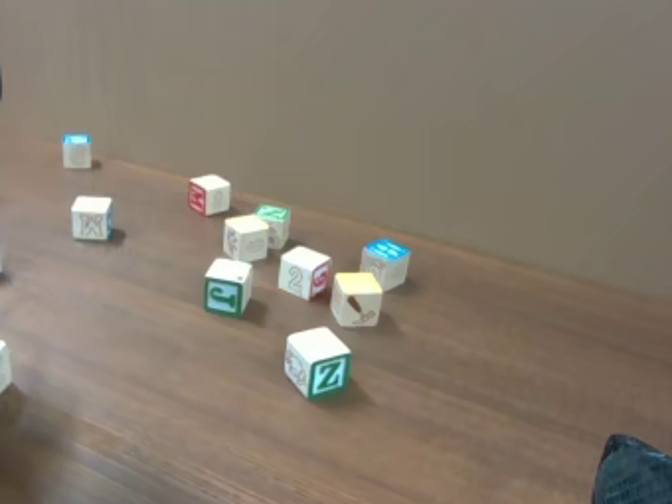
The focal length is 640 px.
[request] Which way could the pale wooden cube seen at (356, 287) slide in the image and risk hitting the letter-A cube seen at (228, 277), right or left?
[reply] left
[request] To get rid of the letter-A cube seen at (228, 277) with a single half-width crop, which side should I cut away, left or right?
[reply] left
